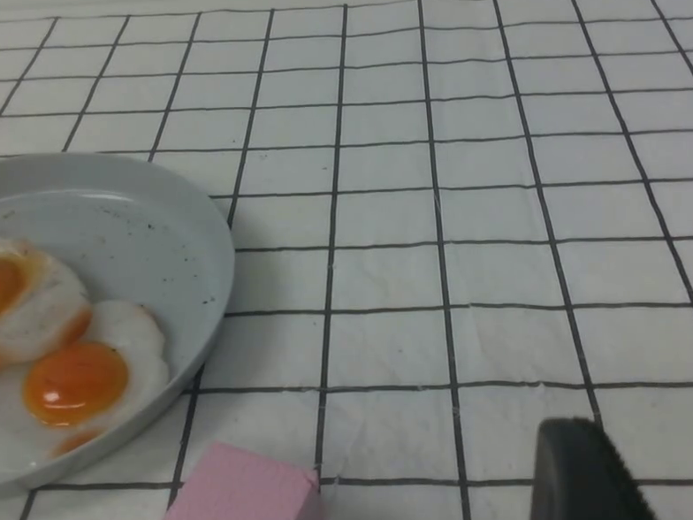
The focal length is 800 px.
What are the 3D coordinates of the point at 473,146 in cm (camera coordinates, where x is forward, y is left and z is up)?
(40.6, -6.4, 5.7)

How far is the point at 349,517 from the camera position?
25.5 centimetres

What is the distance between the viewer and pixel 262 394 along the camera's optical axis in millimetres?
294

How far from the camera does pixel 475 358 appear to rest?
30.2 centimetres

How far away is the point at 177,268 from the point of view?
0.35 meters

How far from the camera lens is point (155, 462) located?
0.28 metres

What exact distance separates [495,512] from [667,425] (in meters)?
0.07

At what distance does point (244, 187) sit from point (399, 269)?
9.7cm

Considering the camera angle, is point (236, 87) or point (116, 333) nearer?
point (116, 333)

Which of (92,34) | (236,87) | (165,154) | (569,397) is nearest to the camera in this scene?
(569,397)

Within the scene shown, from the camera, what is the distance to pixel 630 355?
299 mm

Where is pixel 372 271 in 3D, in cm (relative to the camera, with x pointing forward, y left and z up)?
(34.1, -1.1, -0.5)

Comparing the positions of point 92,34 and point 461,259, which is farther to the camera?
point 92,34

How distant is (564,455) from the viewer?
9.8 cm

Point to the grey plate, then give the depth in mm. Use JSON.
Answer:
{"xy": [141, 217], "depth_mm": 374}

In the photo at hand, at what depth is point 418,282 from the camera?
334 mm

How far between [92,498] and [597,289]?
20.7cm

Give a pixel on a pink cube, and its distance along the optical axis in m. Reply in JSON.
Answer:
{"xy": [244, 517], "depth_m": 0.217}

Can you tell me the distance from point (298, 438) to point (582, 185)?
0.19 metres
